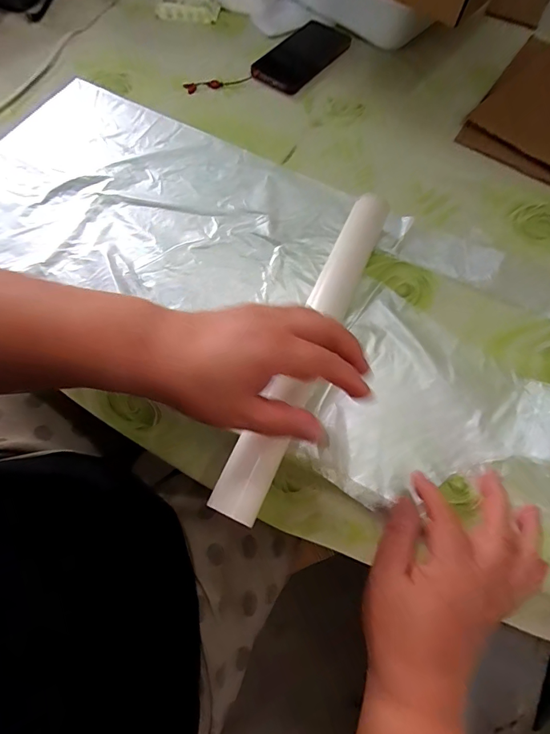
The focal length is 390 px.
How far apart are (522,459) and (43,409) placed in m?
0.50

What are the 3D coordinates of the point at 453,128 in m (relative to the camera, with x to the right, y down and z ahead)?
(0.245, -0.327, 0.531)

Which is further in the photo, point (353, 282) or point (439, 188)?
point (439, 188)

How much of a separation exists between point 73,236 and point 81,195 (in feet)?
0.19

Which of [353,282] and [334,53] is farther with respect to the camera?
[334,53]

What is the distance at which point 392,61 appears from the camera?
582 mm

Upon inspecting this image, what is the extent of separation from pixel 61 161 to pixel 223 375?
1.376 feet

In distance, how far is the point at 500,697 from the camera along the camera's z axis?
0.60 metres

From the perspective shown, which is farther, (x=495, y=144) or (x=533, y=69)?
(x=533, y=69)

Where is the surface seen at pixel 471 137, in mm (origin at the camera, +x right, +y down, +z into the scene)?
(266, -310, 522)

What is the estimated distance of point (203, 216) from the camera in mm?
458

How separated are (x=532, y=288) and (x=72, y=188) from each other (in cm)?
54.1

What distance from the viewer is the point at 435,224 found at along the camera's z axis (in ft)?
1.51

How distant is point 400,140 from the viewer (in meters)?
0.52

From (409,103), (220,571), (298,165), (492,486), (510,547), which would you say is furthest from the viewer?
(409,103)

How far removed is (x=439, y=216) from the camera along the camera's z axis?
46.6 centimetres

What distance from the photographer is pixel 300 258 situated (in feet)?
1.44

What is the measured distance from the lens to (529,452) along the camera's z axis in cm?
34.5

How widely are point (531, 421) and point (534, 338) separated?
9.6cm

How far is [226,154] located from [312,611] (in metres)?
0.93

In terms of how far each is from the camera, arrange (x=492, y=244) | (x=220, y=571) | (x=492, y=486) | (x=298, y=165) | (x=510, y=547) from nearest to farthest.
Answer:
(x=510, y=547), (x=492, y=486), (x=220, y=571), (x=492, y=244), (x=298, y=165)

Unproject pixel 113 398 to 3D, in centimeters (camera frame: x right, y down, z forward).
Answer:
(-17.5, 3.4, 41.9)

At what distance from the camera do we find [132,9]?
60.2 cm
